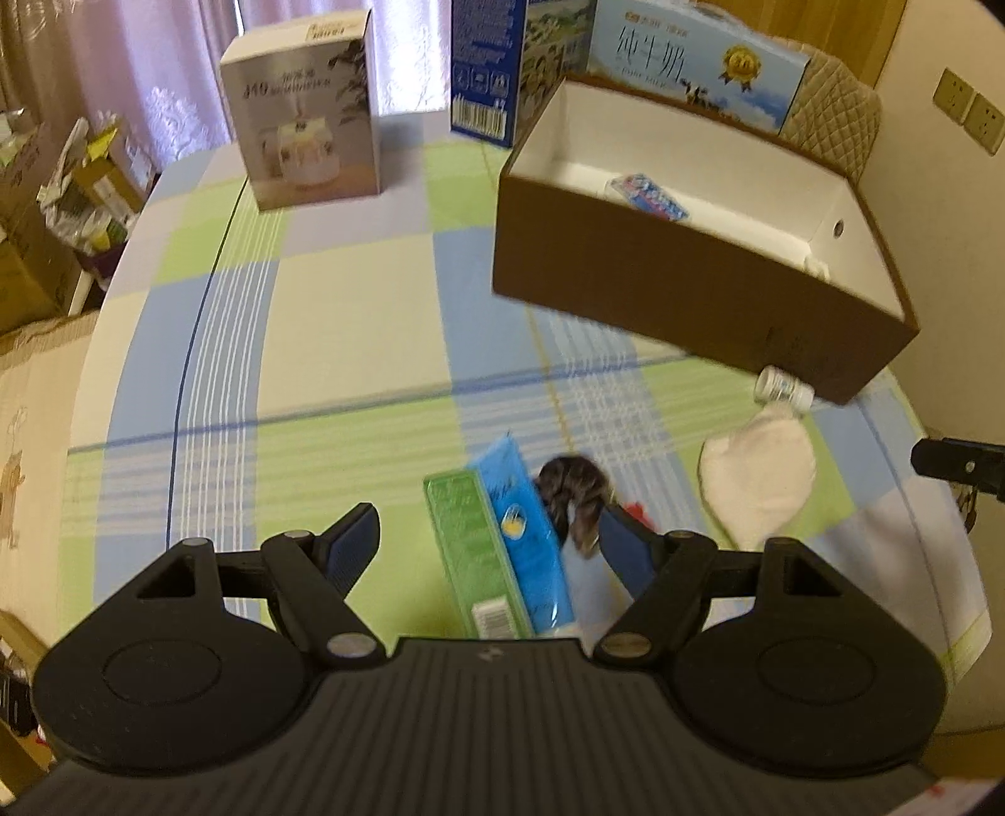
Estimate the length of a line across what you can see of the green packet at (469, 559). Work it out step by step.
True size ≈ 3.1 cm
Edge pixels: (444, 568), (505, 548)
Apparent size = √((505 − 444)² + (568 − 548)²) = 64 px
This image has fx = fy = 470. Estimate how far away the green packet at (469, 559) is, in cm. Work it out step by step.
Distance from the camera = focal length × true size / apparent size = 470 × 3.1 / 64 = 22.8 cm
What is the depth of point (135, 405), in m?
0.307
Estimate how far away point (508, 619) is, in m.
0.202
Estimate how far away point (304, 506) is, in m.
0.283
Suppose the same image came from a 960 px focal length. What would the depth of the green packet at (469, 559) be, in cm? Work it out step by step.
Distance from the camera = focal length × true size / apparent size = 960 × 3.1 / 64 = 46.5 cm
